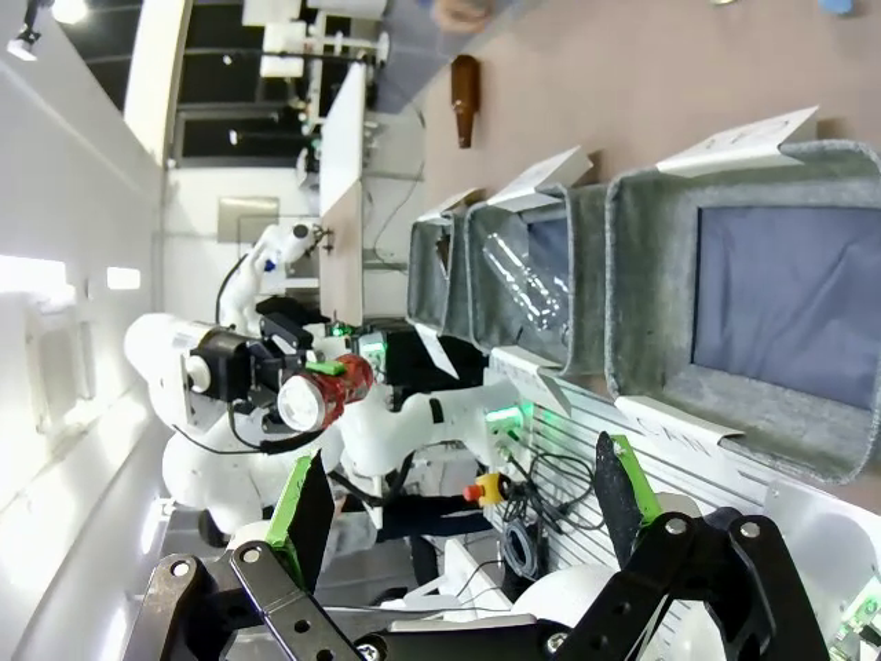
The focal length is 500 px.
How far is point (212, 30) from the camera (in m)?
4.213
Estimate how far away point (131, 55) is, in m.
3.614
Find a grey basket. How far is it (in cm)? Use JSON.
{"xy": [803, 434], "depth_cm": 33.1}
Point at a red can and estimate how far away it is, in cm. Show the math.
Position in the image: (313, 398)
Edge pixels: (318, 373), (337, 418)
Span in the image = √((337 − 318)² + (418 − 373)²) = 49 px
Real span ≈ 4.9 cm
Depth = focal length × real span / span in the image = 500 × 4.9 / 49 = 50.0 cm
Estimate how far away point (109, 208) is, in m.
3.297
